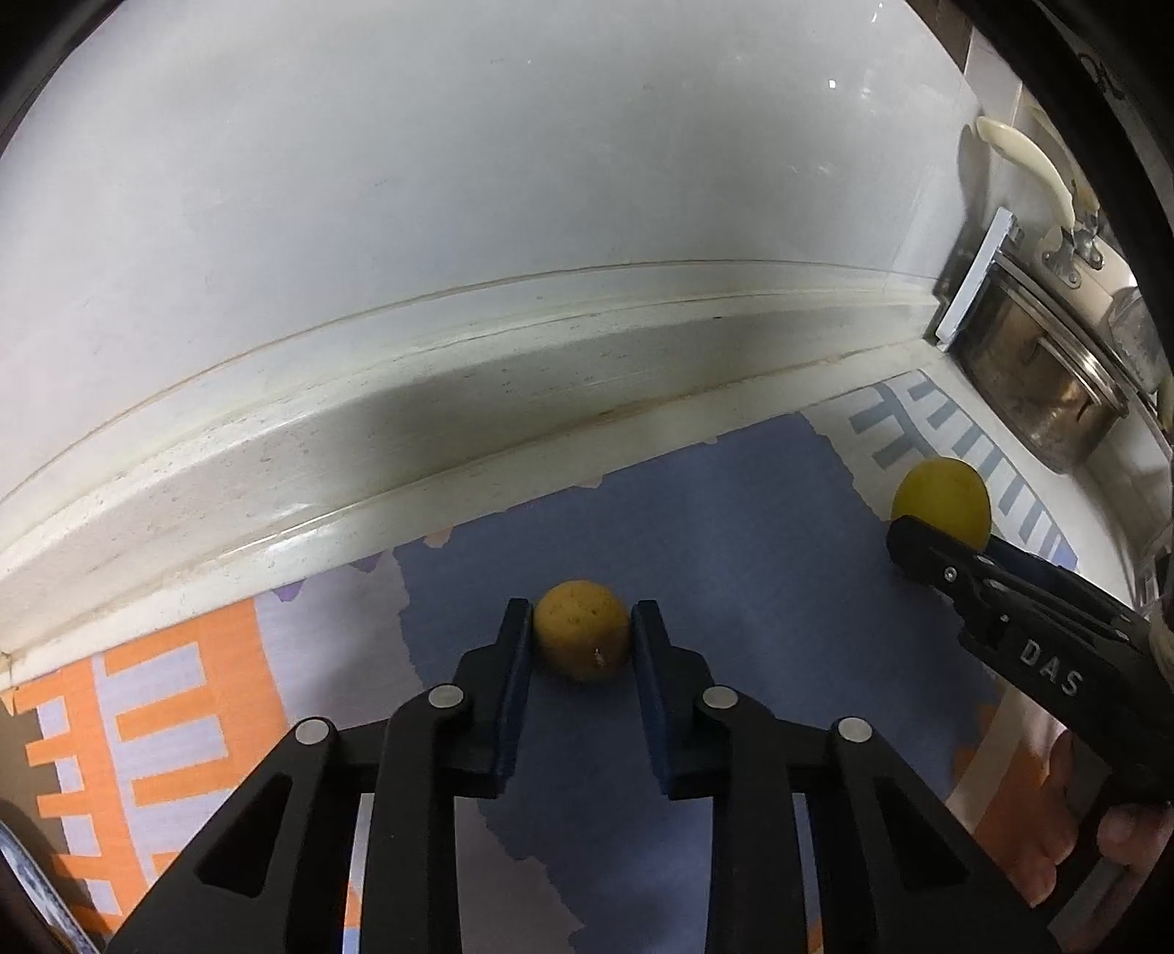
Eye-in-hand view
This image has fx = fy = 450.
Which word wrongly describes where the small brown-yellow round fruit located at x=580, y=621 is relative to the yellow-green fruit located at x=943, y=492, right or left?

right

From the camera's view, which way should the yellow-green fruit located at x=943, y=492 not be slid if it is meant to get closer to the small brown-yellow round fruit located at x=580, y=621 sideways: left or right?

right

